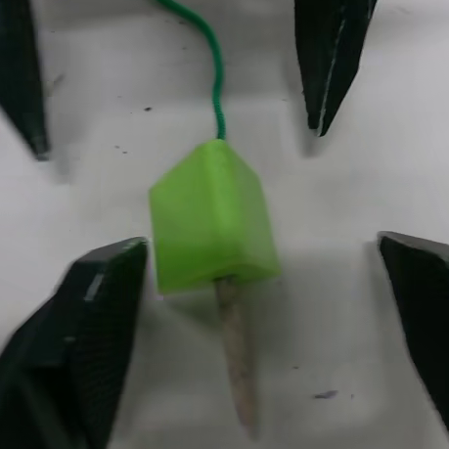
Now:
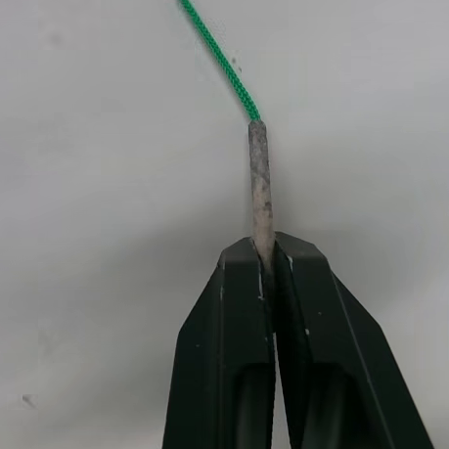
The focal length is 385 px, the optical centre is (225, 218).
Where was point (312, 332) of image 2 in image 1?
on the gripper
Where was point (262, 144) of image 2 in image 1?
moved
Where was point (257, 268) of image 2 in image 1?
on the gripper
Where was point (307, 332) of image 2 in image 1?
on the gripper
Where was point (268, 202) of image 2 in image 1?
moved
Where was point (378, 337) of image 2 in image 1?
on the gripper
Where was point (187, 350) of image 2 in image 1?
on the gripper
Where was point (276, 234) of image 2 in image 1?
moved
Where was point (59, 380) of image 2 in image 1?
out of view
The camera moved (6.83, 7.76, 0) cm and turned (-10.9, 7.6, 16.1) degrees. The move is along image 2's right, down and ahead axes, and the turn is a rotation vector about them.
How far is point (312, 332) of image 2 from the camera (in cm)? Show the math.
In image 1: it moves with the camera, so can't triangulate
Depth ≈ 6.3 cm
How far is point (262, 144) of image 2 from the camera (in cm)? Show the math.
In image 1: it moved, so can't triangulate
Depth ≈ 10.1 cm
